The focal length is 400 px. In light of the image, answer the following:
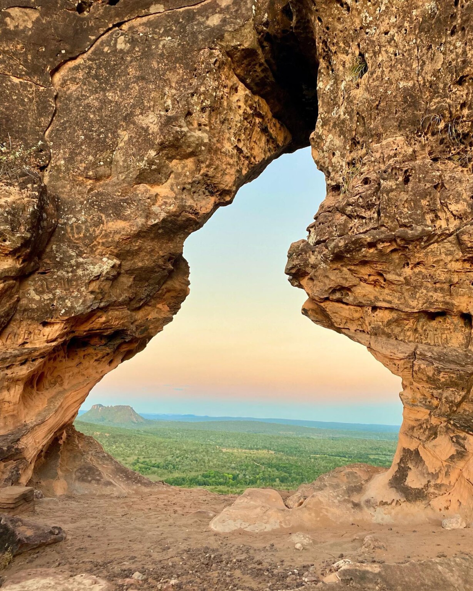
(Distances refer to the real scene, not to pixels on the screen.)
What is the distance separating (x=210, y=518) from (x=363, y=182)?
7.74 meters

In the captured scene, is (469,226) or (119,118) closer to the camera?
(469,226)

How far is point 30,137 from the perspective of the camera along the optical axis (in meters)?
9.36

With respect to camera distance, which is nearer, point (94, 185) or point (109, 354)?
point (94, 185)

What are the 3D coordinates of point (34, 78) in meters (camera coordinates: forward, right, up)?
(9.52, -4.82, 5.20)

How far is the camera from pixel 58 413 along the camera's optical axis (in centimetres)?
1036

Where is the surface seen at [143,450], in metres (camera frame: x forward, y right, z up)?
(25.77, -6.00, -10.02)

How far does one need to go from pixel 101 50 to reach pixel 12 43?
203 cm

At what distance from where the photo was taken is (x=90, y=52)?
9781 mm

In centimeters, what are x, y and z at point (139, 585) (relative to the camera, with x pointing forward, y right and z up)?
(521, -127, -379)

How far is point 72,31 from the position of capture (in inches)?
383

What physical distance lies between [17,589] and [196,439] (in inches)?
1732

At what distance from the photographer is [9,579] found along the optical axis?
5.35 meters

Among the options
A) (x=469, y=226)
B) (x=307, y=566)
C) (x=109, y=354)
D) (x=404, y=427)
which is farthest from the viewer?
(x=109, y=354)

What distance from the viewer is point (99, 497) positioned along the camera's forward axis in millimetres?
10578

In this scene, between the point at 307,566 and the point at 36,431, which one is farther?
the point at 36,431

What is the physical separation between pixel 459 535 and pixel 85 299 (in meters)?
8.51

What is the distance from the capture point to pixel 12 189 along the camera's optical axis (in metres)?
8.30

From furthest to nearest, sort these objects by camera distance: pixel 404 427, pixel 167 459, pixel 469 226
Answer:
pixel 167 459, pixel 404 427, pixel 469 226

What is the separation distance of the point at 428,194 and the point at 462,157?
3.65 feet

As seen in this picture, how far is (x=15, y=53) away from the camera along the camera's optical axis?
9430 mm

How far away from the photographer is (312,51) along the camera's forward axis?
1016 cm

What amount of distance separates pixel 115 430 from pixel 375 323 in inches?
1513
